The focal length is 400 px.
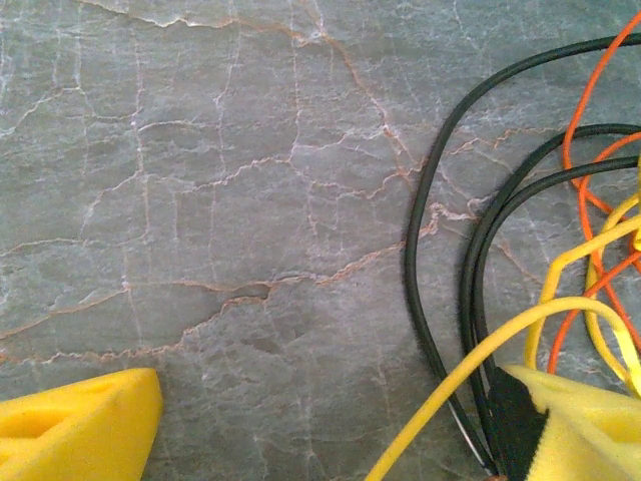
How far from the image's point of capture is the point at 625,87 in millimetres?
135

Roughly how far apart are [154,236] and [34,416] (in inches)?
1.88

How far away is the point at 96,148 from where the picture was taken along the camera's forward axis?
0.107 meters

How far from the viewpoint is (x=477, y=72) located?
127 millimetres

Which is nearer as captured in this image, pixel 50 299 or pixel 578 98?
pixel 50 299

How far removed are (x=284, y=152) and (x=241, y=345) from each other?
5.5 cm

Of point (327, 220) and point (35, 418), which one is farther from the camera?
point (327, 220)

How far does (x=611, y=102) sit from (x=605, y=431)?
11.3cm

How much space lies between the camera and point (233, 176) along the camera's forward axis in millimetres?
111

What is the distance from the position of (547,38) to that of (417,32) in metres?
0.047

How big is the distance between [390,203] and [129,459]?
0.295 ft

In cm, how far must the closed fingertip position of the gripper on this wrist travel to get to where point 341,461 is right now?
2.5

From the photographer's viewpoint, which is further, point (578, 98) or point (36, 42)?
point (578, 98)

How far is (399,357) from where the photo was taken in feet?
0.357

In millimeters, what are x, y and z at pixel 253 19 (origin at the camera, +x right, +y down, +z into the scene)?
(-19, -68, 119)

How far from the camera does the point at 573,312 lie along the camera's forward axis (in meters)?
0.117

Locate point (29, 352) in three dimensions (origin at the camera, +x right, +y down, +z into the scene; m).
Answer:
(-0.071, 0.027, 0.096)

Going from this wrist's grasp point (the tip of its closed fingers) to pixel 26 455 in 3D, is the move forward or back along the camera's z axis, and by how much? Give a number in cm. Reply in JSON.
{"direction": "back", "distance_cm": 3.5}

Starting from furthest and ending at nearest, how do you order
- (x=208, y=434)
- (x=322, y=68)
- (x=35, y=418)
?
(x=322, y=68) > (x=208, y=434) > (x=35, y=418)

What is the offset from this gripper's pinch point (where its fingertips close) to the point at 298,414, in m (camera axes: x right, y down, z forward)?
(-0.006, 0.011, 0.009)

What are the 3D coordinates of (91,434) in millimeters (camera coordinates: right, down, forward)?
(-40, 34, 70)

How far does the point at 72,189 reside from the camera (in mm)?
104

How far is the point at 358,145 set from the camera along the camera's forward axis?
117mm

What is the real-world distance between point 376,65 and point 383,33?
12 millimetres

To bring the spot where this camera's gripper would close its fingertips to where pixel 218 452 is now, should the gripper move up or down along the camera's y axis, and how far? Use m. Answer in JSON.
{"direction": "down", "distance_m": 0.018}

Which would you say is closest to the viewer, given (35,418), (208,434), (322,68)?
(35,418)

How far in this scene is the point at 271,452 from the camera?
10.0 centimetres
